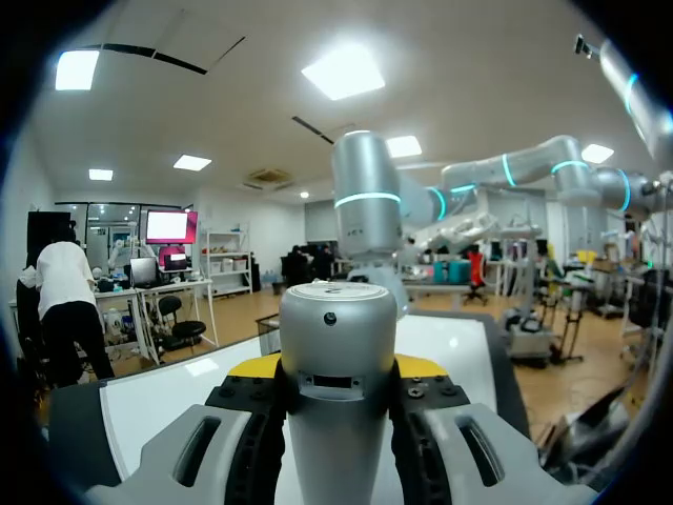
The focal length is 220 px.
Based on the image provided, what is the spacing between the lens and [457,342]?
1.679 feet

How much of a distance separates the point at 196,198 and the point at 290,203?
8.903 ft

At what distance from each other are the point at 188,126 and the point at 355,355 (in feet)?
10.632

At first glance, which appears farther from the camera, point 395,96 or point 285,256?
point 285,256

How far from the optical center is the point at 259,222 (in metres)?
5.443

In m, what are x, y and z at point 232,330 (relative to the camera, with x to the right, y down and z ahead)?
(-1.414, 0.913, 2.545)

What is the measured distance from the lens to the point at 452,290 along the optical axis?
1471mm

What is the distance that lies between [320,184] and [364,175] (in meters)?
5.011

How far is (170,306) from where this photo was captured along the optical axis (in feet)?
4.640

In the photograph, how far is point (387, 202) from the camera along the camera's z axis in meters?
0.295

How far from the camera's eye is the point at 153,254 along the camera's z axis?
1.790 m

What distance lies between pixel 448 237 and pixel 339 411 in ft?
5.850

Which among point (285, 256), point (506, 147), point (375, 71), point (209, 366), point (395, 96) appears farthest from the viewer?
point (285, 256)

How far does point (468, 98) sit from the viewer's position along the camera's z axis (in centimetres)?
165.4

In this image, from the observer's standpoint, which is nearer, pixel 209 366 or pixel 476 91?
pixel 209 366

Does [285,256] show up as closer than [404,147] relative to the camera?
No

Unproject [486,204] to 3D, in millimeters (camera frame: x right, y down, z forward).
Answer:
(3153, -1221, 4031)

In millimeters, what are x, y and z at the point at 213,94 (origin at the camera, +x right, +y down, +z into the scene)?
(-1320, -1716, 1525)

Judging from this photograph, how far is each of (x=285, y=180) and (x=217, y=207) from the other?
176.6 centimetres

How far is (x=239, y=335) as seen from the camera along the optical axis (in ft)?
8.007

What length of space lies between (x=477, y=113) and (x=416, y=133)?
0.970 m

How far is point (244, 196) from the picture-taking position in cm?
509.5

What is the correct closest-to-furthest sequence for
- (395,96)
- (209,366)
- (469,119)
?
(209,366) < (395,96) < (469,119)
